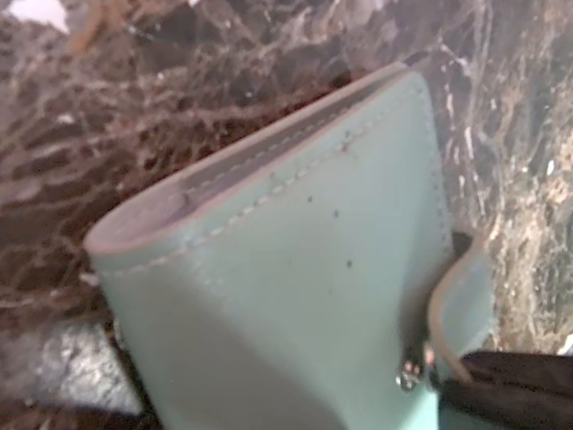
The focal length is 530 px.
measured depth of the point at [401, 33] ... 5 in
nearer the camera, the point at [217, 316] or the point at [505, 203] ... the point at [217, 316]
Euclidean distance the point at [505, 203] to the point at [217, 316] ... 4 in
